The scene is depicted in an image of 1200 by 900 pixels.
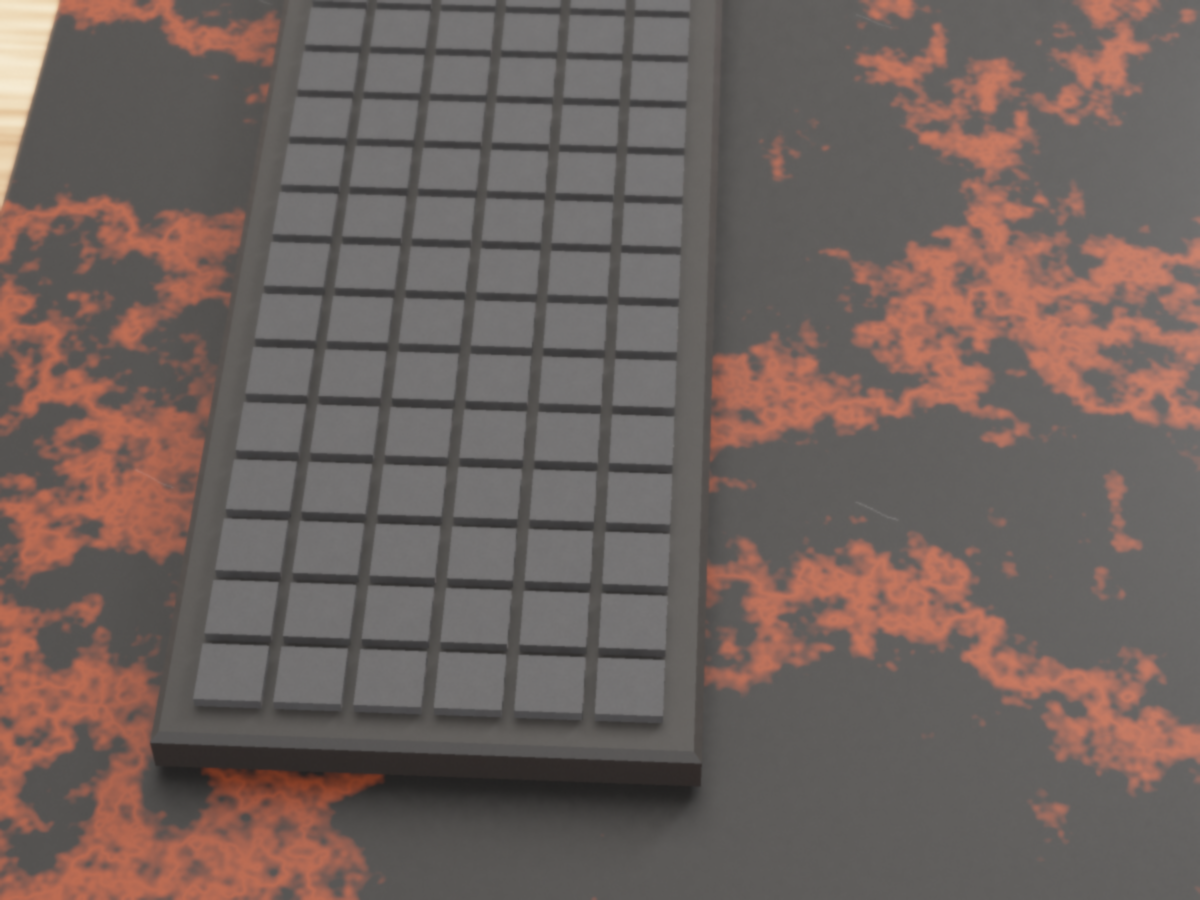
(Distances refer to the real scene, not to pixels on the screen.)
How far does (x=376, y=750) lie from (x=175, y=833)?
2.01 inches

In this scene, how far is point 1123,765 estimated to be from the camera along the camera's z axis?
2.118 ft

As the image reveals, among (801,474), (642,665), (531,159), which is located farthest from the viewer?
(531,159)

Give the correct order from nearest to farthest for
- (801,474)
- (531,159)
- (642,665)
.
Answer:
(642,665) < (801,474) < (531,159)

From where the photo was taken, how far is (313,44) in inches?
30.81

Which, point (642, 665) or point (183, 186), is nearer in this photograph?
point (642, 665)

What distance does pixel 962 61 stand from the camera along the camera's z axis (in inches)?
31.57

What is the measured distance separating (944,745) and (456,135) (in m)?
0.23

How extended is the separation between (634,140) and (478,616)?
0.553 ft

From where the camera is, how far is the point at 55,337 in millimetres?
734

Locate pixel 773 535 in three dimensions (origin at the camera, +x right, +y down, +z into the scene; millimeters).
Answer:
(44, 22, 690)

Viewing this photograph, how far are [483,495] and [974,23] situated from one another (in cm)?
24.1

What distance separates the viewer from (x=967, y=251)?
753mm

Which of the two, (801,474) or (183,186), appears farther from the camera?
(183,186)

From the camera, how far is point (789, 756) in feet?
2.12

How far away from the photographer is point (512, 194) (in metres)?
0.74

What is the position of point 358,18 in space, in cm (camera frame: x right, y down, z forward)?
(-7.1, -12.6, 79.0)

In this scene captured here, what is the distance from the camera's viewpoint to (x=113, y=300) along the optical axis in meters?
0.74

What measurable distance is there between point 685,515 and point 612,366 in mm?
53

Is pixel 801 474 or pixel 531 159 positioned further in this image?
pixel 531 159

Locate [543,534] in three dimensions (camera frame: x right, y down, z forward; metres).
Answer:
(-0.014, 0.021, 0.669)

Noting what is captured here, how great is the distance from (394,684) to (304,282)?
133 mm

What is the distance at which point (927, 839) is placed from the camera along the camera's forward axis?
2.076ft
